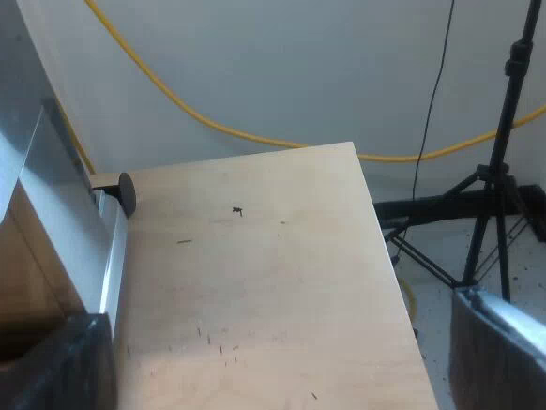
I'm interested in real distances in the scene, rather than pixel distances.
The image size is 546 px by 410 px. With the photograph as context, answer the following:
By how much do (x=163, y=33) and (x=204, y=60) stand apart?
0.094 metres

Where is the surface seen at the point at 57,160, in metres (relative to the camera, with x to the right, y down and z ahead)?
(-0.178, -0.037, 0.478)

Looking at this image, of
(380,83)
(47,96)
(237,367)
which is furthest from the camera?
(380,83)

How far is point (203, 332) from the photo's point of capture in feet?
1.841

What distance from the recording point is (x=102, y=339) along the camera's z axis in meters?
0.098

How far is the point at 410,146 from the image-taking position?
1342 mm

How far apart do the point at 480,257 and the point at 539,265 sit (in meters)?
0.168

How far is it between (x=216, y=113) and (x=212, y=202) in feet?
1.881

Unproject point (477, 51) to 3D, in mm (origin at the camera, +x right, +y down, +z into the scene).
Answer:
(414, -312, 1179)

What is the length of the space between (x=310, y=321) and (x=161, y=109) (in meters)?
0.763

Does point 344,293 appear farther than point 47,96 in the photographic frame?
Yes

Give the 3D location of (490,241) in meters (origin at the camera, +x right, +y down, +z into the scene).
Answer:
(0.565, 0.096, 1.501)

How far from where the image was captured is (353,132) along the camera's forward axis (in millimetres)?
1304

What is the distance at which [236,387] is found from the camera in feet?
1.694

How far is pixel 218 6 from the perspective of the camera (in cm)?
105.9

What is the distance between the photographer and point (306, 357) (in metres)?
0.533

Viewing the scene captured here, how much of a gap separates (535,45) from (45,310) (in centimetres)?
111.3

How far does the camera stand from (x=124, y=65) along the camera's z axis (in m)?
1.122

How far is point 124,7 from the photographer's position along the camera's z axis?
1.042m

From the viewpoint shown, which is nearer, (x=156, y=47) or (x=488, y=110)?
(x=156, y=47)

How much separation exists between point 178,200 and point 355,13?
600 millimetres

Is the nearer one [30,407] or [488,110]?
[30,407]

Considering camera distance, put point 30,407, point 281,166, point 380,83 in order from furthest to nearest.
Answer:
point 380,83 > point 281,166 > point 30,407
